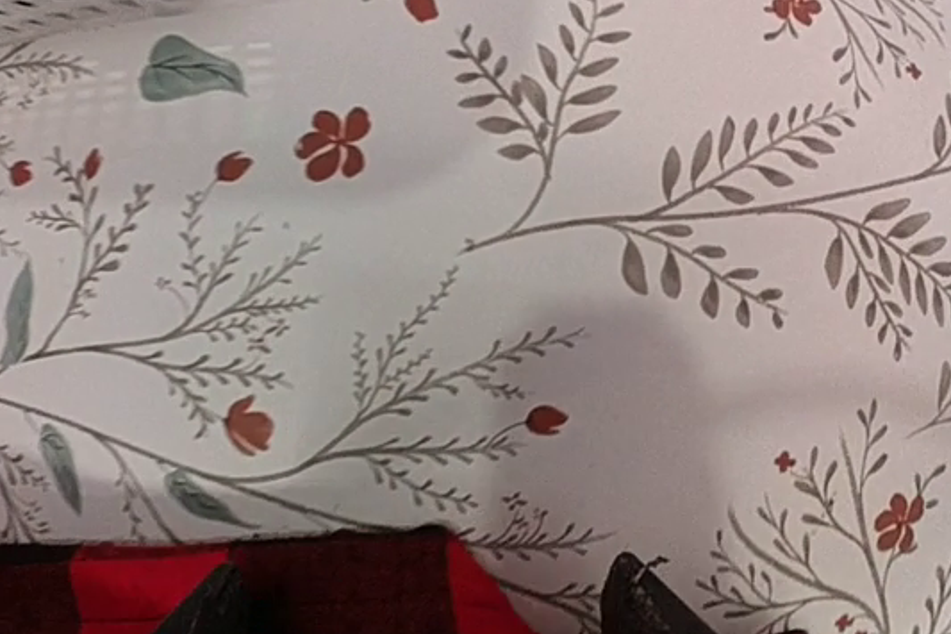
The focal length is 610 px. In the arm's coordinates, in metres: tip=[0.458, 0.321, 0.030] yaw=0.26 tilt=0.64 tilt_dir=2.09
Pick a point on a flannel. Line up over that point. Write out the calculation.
Flannel: at (352, 622)
Going straight down, the gripper lands at: (426, 589)
Error right in the image: about -0.013 m
Error up in the image: about -0.007 m
Image right, in the arm's axes = (cos(yaw), sin(yaw)) = (cos(0.26), sin(0.26)) = (0.966, 0.257)
Image up, in the arm's axes = (-sin(yaw), cos(yaw)) = (-0.257, 0.966)
Move = error right * image right + error up * image up = -0.013 * (0.966, 0.257) + (-0.007) * (-0.257, 0.966) = (-0.011, -0.010) m
New position = tip + move = (0.458, 0.321) + (-0.011, -0.010) = (0.447, 0.311) m
Length of the move = sqrt((-0.011)^2 + (-0.010)^2) = 0.015 m
Lined up before moving (within 0.02 m)? 0.015 < 0.02, so yes
